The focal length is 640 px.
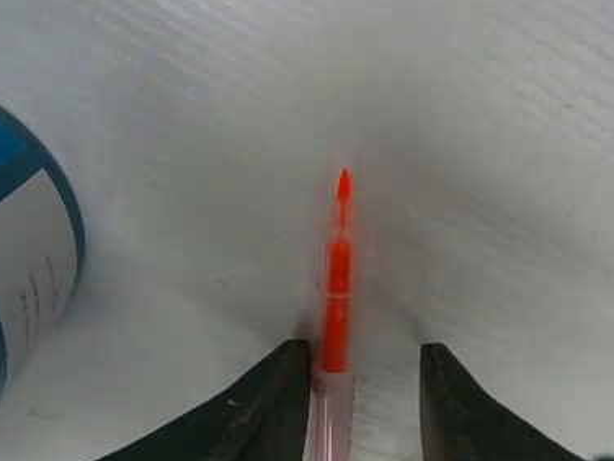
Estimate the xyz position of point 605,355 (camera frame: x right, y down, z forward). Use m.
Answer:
(0.074, 0.031, 0.149)

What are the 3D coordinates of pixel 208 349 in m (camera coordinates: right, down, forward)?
(-0.022, 0.027, 0.147)

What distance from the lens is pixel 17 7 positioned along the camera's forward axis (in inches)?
4.74

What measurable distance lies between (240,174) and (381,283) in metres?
0.039

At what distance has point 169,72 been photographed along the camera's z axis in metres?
0.124

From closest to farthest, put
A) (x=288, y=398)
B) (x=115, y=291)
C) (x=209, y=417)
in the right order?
(x=209, y=417)
(x=288, y=398)
(x=115, y=291)

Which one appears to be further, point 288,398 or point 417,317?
point 417,317

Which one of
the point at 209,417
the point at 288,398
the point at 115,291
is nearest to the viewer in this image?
the point at 209,417

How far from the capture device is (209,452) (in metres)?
0.082

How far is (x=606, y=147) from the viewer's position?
0.427ft

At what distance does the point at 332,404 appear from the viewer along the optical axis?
0.495ft

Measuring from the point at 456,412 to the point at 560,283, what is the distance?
0.062 meters

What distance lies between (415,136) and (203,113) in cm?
4.2

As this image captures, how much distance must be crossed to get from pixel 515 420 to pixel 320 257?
6.0 centimetres

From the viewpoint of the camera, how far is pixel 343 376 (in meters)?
0.149

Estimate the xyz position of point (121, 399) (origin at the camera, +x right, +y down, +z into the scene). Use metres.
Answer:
(-0.043, 0.039, 0.151)

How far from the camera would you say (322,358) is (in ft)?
0.482

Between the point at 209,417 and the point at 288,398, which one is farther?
the point at 288,398

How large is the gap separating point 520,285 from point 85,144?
96 millimetres

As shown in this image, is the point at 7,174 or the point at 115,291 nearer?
the point at 7,174

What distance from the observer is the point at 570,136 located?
0.129 m

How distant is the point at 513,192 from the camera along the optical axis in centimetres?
13.4
